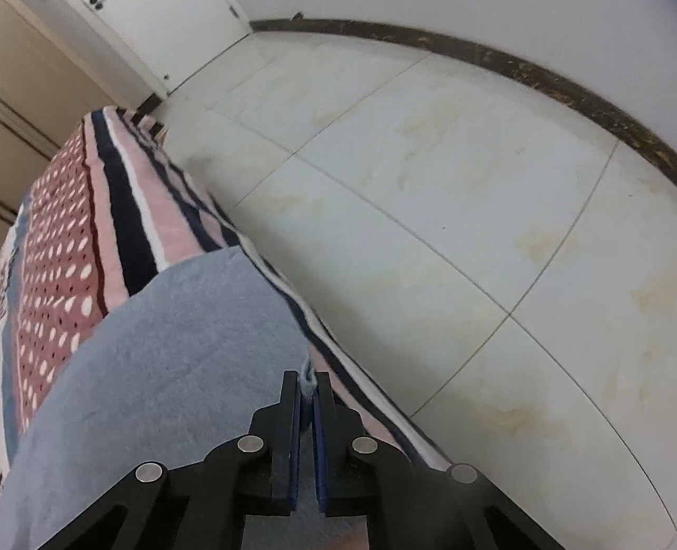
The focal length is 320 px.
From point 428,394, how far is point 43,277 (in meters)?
0.709

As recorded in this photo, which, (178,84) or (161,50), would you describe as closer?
(161,50)

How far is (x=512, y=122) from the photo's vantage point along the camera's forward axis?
2.692 ft

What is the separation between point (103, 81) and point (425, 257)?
1742mm

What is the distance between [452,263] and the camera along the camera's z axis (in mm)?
696

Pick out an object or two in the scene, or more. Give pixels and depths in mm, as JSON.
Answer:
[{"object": "floor", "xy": [465, 205], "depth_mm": 749}]

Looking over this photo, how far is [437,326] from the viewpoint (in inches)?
25.40

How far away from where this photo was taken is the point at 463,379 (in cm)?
58.1

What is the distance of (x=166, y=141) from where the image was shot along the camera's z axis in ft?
4.762

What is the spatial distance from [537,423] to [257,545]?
0.594 metres

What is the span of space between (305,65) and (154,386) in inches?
62.85

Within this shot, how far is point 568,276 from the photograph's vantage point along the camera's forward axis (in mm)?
593

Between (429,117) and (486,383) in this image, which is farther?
(429,117)

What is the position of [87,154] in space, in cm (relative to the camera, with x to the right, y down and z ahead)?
(-48.5, -25.6, 46.5)

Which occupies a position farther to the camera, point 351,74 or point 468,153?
point 351,74

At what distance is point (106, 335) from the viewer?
200 mm

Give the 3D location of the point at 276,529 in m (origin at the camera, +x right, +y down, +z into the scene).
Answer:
(-0.025, 0.116, 0.112)

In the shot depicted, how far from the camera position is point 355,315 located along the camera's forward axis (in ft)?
2.334
